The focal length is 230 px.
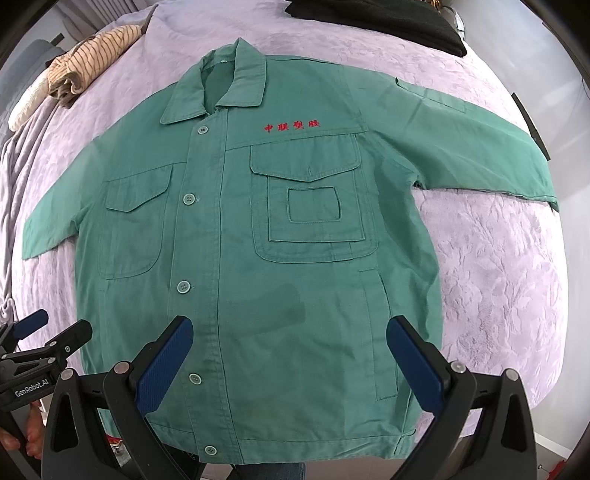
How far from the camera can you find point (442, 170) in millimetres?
225

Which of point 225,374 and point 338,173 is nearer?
point 225,374

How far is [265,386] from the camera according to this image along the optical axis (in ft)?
0.601

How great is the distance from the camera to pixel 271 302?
0.672 ft

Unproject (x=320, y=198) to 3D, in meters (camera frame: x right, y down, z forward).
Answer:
(0.025, -0.042, 0.228)

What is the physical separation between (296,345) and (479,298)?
0.716 feet

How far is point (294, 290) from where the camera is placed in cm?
20.6

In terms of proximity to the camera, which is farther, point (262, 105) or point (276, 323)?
point (262, 105)

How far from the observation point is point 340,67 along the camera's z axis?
0.269 m

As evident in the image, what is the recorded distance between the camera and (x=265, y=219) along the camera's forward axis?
228 mm

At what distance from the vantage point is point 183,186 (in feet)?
0.792

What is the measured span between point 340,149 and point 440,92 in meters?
0.223

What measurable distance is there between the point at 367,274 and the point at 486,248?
0.576ft

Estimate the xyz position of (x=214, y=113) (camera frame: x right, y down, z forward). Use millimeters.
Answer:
(-108, -174, 267)

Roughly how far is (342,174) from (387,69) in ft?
0.732

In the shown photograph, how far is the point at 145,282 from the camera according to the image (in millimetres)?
220

